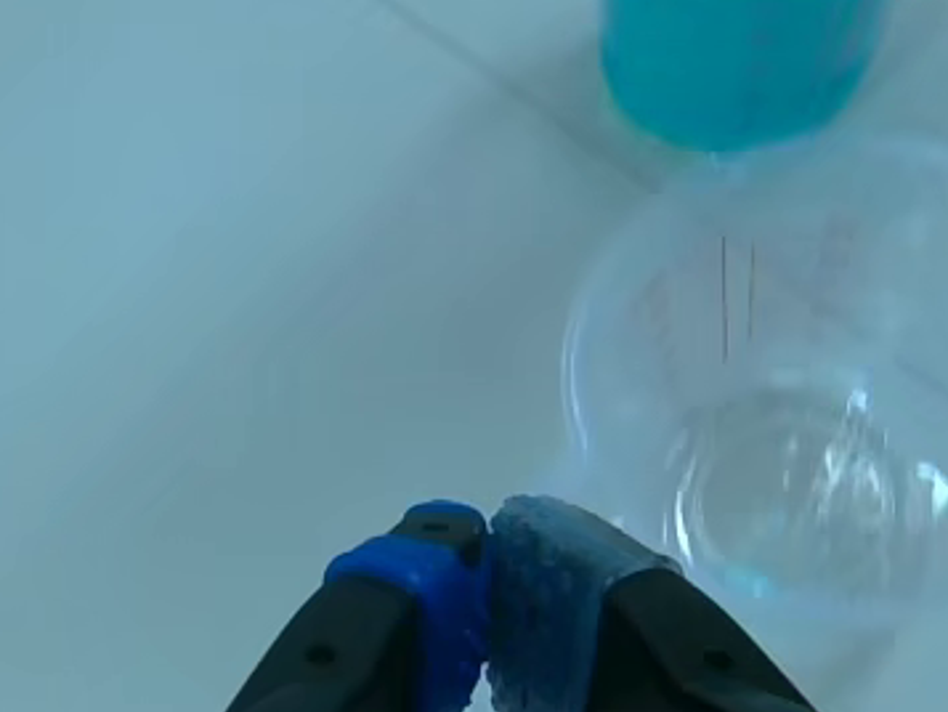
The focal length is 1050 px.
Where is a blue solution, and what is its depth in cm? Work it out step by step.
Position in the image: (742, 27)
Edges: (606, 32), (877, 37)
Size in pixels = √((877 - 606)² + (37 - 32)²) = 271 px
Physical size ≈ 7.2 cm
Depth = focal length · physical size / size in pixels = 1050 · 7.2 / 271 = 27.9 cm
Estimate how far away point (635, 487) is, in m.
0.270
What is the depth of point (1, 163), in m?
0.357
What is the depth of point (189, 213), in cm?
33.3
